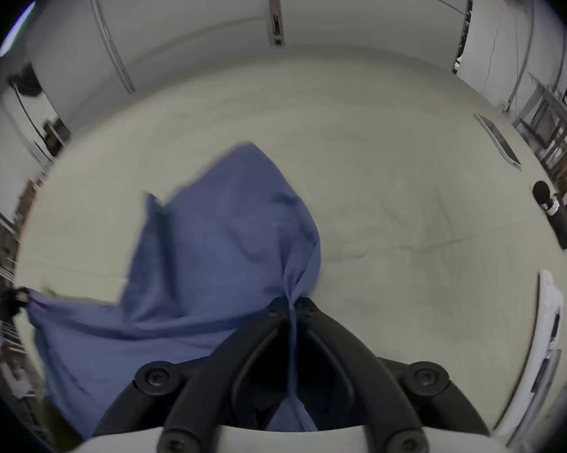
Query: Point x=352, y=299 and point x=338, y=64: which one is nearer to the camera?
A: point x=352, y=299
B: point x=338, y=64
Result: A
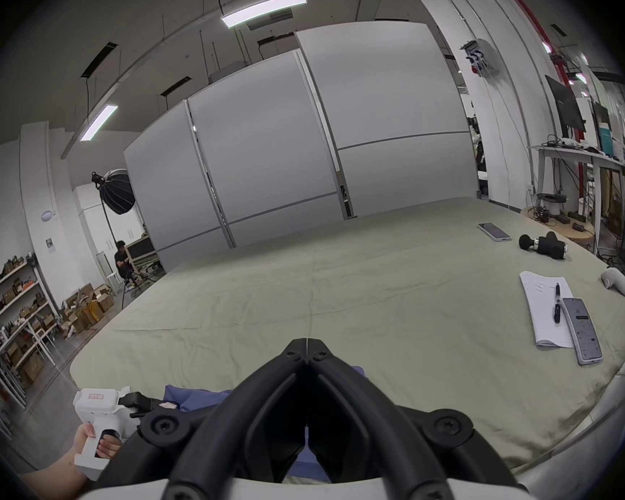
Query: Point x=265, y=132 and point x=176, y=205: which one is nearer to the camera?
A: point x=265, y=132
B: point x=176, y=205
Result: A
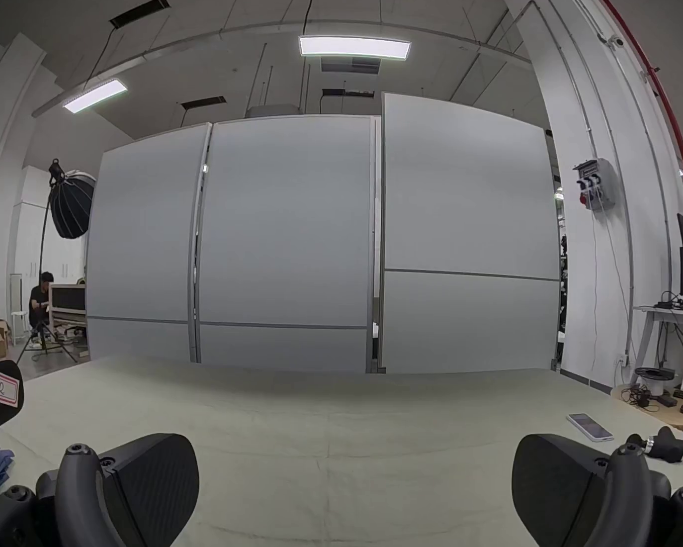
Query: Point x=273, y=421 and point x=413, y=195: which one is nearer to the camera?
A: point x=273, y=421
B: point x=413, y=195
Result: A
